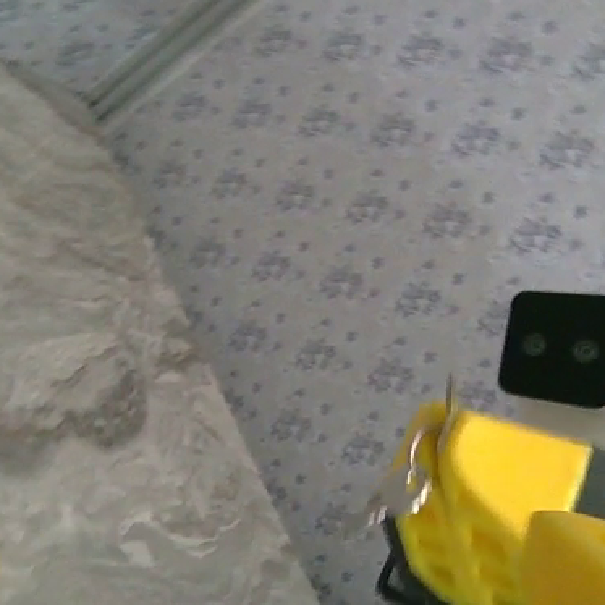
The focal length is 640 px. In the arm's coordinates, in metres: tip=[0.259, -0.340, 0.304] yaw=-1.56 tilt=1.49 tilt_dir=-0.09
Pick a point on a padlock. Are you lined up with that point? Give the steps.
Padlock: at (418, 473)
Where the gripper would land if it went straight down: left of the picture
Gap right in the picture: about 0.059 m
Gap up in the picture: about 0.053 m
Picture right, in the arm's axes = (cos(yaw), sin(yaw)) = (cos(-1.56), sin(-1.56)) = (0.011, -1.000)
Picture up, in the arm's axes = (-sin(yaw), cos(yaw)) = (1.000, 0.011)
Move = gap right * picture right + gap up * picture up = 0.059 * (0.011, -1.000) + 0.053 * (1.000, 0.011) = (0.054, -0.058) m
New position = tip + move = (0.259, -0.340) + (0.054, -0.058) = (0.313, -0.398) m
Distance to move = sqrt(0.054^2 + (-0.058)^2) = 0.079 m
Lined up (within 0.02 m)? 0.079 >= 0.02, so no
